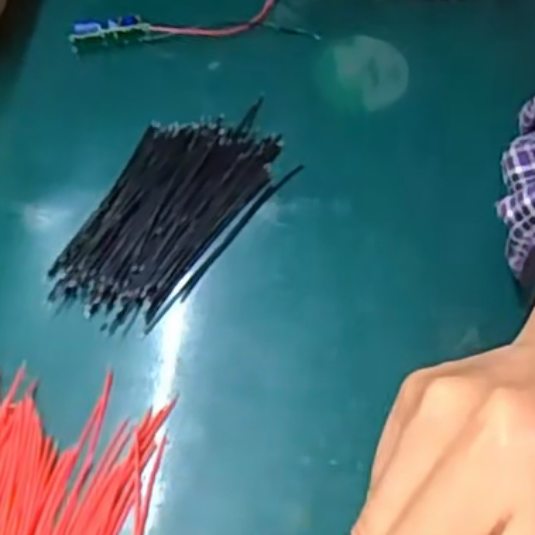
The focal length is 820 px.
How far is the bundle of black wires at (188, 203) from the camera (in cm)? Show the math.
Opposite edges: (258, 108), (82, 309)
True size ~ 12.1 cm
Size in the image = sqrt((258 - 82)**2 + (309 - 108)**2) = 267 px
Depth = focal length * true size / size in the image = 820 * 12.1 / 267 = 37.2 cm
